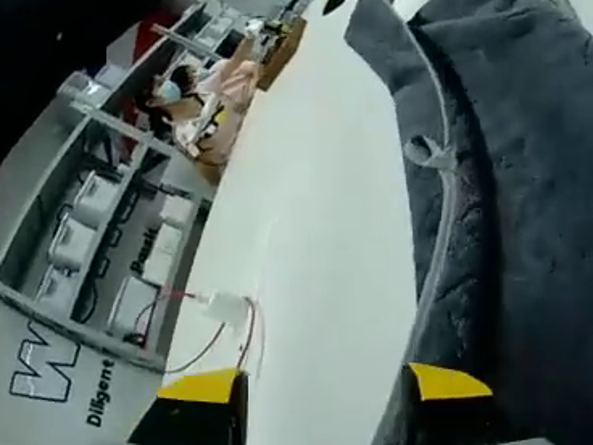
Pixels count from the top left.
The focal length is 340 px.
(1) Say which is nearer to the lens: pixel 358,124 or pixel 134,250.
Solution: pixel 358,124
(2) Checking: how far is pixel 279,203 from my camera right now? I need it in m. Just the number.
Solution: 0.56
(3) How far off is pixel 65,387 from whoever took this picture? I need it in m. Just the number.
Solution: 1.80
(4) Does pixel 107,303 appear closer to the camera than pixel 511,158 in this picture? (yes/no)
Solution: no
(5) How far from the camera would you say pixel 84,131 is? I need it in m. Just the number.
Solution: 2.27
